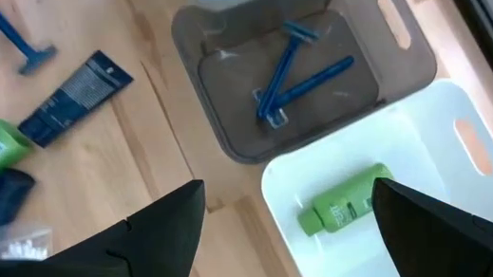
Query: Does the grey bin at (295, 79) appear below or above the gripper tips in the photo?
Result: above
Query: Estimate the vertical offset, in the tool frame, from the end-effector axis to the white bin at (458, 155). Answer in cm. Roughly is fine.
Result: down: 6 centimetres
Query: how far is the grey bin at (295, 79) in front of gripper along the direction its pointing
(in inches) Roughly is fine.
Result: 9 inches
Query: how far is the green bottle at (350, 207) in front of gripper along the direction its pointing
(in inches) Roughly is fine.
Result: 6 inches
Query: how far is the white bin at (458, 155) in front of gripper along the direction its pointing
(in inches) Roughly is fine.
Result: 7 inches
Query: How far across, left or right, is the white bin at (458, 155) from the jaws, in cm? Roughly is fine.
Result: right: 17 centimetres
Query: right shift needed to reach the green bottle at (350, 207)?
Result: yes
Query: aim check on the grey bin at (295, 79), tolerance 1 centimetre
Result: no
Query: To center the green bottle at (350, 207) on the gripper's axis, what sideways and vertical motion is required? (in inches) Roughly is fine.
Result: right: 3 inches; down: 4 inches
